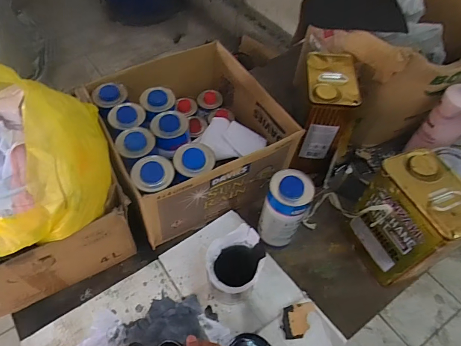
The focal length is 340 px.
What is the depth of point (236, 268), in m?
0.626
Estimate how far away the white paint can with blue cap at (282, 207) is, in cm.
70.9
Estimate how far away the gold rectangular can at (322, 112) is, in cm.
81.9
